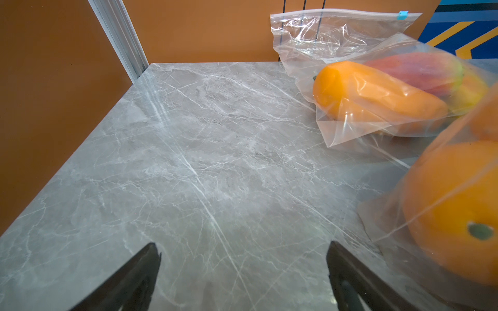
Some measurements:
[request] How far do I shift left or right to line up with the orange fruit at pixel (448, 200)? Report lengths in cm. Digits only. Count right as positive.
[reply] +11.1
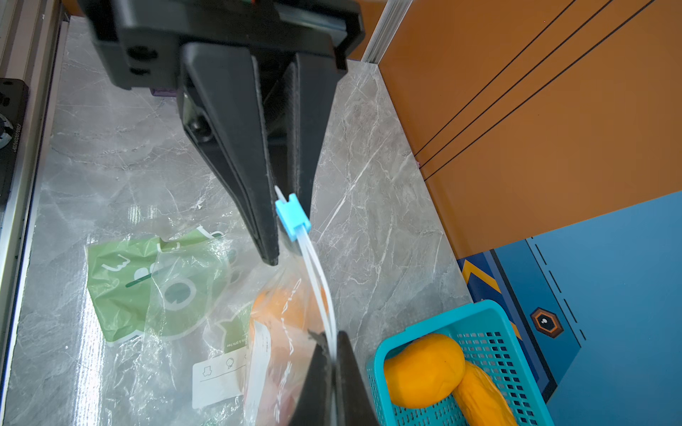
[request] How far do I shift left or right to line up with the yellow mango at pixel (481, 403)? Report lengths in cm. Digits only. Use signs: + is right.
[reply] +22.5
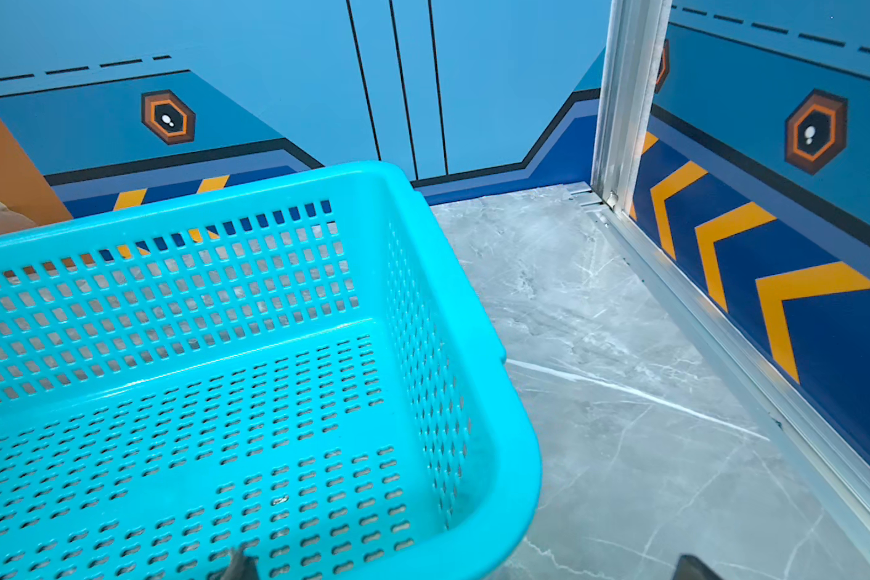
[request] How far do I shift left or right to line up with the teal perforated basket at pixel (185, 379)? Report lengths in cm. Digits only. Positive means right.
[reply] -19.5
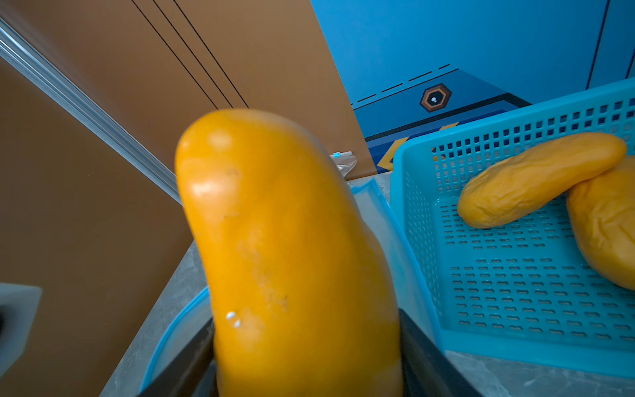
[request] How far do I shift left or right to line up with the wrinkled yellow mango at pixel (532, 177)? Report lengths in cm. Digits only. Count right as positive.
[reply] +24.9
